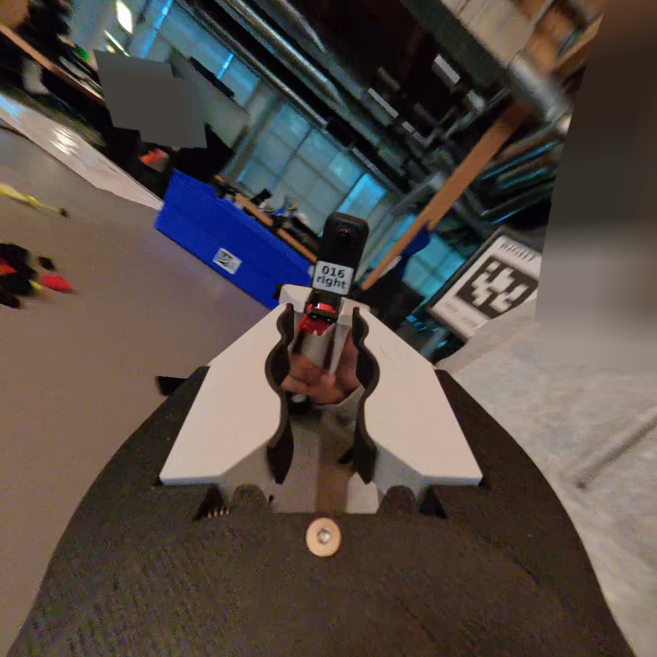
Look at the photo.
range to the grey table at (130,346) (centimeters)	23.5
the black-and-white marker board at (490,282) range from camera (centimeters)	79.7
the small red lego assembly at (315,322) z-depth (centimeters)	16.6
viewer distance to the spot at pixel (512,56) (centimeters)	211.2
